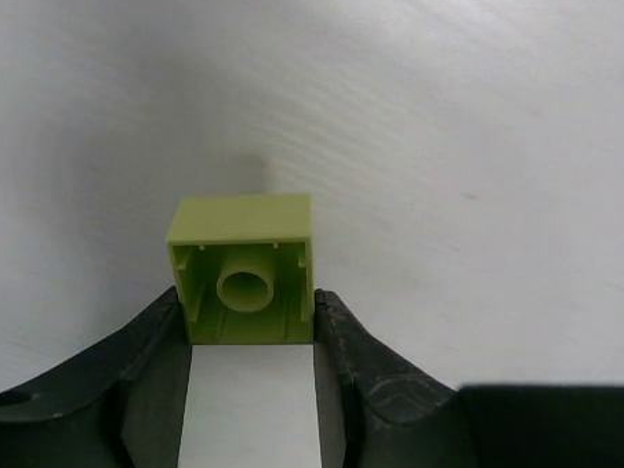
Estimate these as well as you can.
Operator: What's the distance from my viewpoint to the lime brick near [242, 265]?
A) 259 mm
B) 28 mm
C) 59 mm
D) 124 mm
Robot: D) 124 mm
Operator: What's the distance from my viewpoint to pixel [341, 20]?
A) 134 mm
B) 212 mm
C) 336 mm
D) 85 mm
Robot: A) 134 mm
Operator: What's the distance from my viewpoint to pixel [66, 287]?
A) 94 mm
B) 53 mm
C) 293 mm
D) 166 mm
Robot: D) 166 mm
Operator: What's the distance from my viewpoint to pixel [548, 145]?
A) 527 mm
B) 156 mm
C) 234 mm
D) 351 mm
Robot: B) 156 mm
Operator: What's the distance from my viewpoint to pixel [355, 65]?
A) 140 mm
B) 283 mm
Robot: A) 140 mm
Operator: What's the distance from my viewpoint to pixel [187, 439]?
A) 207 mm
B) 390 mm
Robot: A) 207 mm
